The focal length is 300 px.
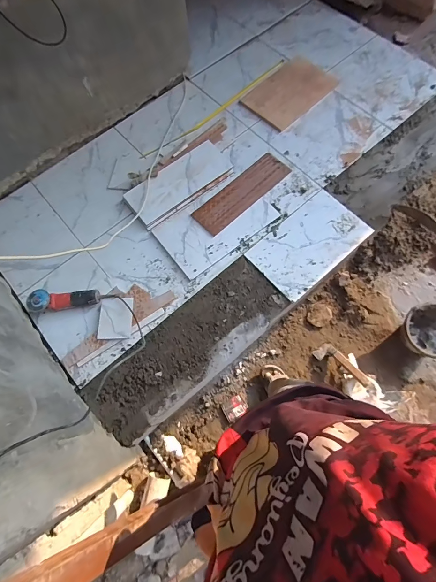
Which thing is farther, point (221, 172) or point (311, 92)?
point (311, 92)

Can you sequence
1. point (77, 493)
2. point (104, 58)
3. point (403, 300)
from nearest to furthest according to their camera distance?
point (77, 493) → point (104, 58) → point (403, 300)

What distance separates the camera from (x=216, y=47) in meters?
1.77

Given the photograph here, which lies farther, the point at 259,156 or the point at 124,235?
the point at 259,156

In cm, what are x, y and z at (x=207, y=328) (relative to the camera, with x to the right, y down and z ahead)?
(-4.1, 15.4, 120.8)

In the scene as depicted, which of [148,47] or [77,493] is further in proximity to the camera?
[148,47]

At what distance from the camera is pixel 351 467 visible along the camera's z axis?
22.8cm

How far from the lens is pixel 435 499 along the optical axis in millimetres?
170

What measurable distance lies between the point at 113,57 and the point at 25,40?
0.36m

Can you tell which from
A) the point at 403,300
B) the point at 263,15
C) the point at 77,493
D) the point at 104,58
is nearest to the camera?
the point at 77,493

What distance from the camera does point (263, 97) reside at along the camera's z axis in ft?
5.18

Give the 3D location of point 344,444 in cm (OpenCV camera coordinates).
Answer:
(11.1, 13.5, 26.0)

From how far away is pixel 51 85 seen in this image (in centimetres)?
126.1

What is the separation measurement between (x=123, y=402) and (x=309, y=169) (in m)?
1.32

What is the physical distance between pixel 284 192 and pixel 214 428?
1.12 m

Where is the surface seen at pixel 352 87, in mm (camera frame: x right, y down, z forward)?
(720, -1088, 1580)

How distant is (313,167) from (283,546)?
1.49 metres

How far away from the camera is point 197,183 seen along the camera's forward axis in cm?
139.6

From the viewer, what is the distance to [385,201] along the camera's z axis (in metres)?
1.49

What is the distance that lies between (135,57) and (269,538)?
5.843 ft

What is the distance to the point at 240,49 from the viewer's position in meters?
1.80

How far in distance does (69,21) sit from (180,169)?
0.65 meters

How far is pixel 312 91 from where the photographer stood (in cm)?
158.1
